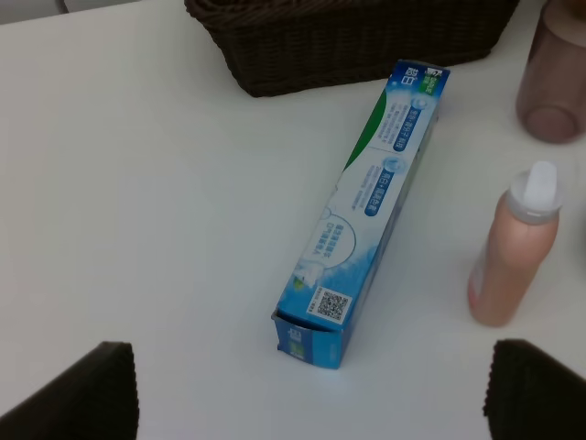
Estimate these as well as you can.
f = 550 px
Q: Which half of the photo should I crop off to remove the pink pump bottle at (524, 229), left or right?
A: right
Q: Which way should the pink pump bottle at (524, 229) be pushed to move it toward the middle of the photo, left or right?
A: left
